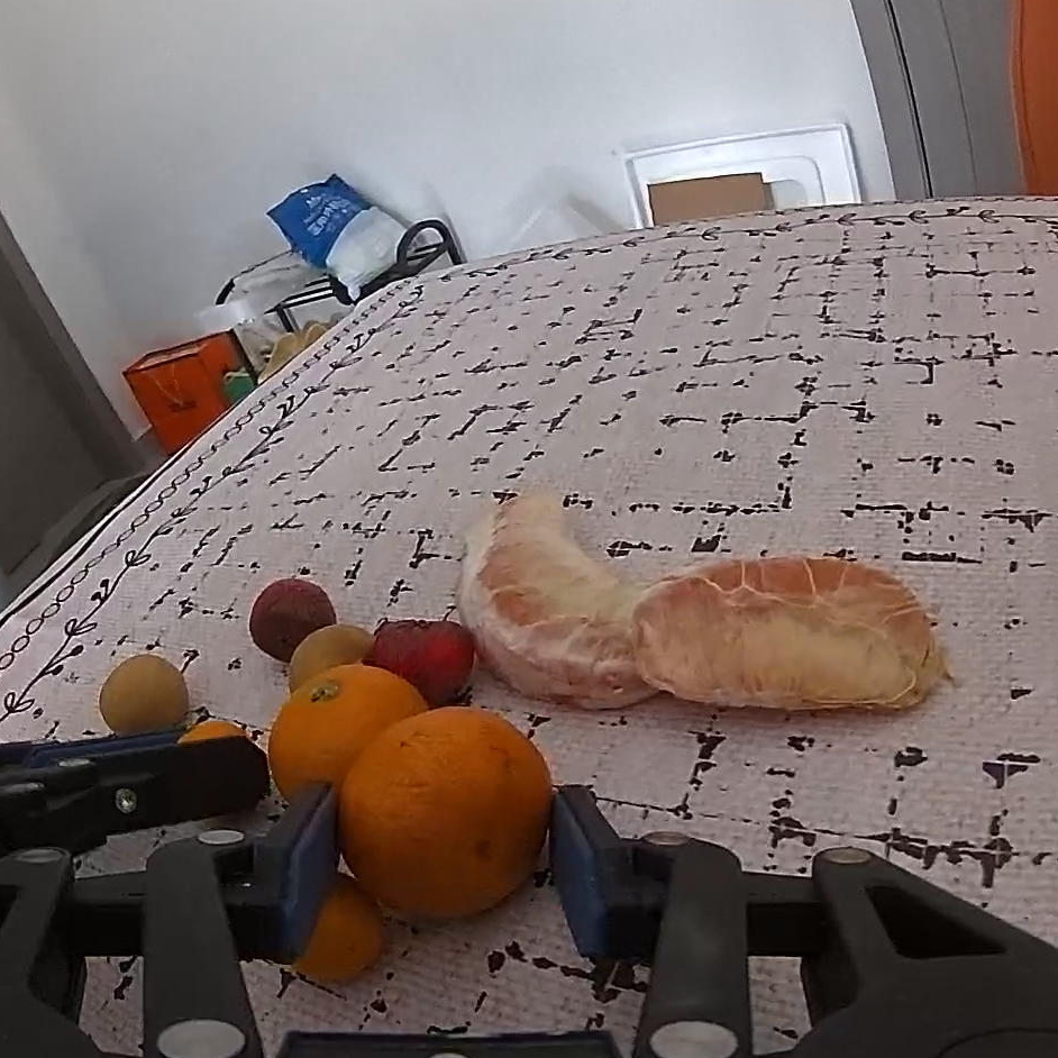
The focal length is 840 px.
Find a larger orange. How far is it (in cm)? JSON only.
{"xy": [447, 799], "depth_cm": 14.9}
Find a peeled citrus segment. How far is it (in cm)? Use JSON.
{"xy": [547, 611], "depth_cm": 20.3}
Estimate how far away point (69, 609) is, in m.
0.349
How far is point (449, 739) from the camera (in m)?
0.156
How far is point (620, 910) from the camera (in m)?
0.091
